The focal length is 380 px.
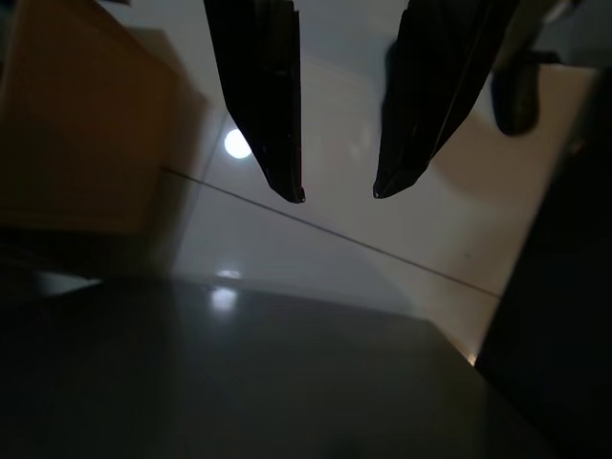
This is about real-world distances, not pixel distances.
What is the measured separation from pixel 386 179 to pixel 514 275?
63.3 centimetres

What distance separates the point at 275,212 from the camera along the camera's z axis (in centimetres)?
64.2

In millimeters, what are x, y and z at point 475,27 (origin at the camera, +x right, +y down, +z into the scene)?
(28, -35, 62)

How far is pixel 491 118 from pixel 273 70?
63.7 cm

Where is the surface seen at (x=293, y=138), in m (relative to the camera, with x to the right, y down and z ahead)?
(-0.003, -0.020, 0.079)

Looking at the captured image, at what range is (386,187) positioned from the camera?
0.323 ft

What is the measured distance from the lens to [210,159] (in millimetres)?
641

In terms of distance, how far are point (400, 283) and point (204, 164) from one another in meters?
0.389

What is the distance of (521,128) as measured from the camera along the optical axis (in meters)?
0.581

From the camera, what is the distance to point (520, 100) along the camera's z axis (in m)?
0.553

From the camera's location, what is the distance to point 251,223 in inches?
25.43

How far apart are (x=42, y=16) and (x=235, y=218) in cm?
37.7

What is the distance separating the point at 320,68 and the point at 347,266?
0.324 m

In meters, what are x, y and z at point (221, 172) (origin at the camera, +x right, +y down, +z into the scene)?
(-0.144, -0.107, 0.642)

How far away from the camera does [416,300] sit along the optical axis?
645 millimetres

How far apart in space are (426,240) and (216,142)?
1.279ft

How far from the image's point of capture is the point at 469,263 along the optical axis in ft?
2.095

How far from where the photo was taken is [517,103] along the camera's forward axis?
55.7cm
